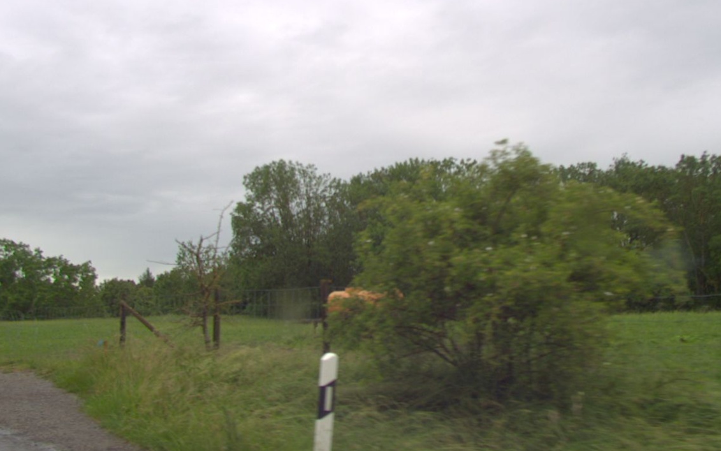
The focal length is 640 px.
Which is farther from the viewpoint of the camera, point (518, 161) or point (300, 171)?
point (300, 171)

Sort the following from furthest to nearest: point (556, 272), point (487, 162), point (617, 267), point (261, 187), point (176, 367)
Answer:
1. point (261, 187)
2. point (176, 367)
3. point (487, 162)
4. point (617, 267)
5. point (556, 272)

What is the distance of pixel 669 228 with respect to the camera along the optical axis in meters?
5.49

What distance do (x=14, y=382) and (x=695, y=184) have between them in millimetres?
65810

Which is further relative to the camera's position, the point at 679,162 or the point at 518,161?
the point at 679,162

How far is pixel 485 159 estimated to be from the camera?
6.43 metres

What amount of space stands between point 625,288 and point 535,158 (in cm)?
144

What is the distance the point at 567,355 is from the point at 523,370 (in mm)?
478

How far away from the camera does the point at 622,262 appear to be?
4747 millimetres

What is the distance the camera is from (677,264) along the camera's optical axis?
5496 mm

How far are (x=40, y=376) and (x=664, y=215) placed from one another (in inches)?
407

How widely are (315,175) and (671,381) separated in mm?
71160

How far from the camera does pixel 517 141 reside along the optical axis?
19.7 feet

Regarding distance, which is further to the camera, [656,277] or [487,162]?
[487,162]

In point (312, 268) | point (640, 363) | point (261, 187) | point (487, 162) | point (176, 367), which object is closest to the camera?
point (640, 363)

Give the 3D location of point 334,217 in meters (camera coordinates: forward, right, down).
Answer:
(72.98, -2.95, -0.87)

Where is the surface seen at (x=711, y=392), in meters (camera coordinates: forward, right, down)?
(5.09, 2.85, 1.32)

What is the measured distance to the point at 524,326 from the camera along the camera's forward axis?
18.7ft

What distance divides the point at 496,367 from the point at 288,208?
6728cm

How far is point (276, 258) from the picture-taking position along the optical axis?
70.9 meters

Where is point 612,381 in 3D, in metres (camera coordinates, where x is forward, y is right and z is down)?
(5.55, 2.24, 1.34)

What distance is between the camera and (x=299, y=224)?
69.4 metres

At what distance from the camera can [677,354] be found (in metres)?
5.24
